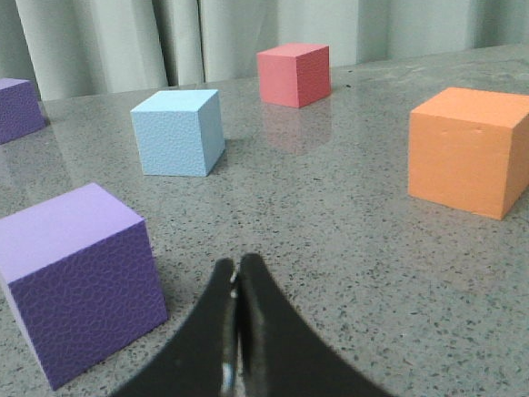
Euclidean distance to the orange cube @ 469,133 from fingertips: 0.210 m
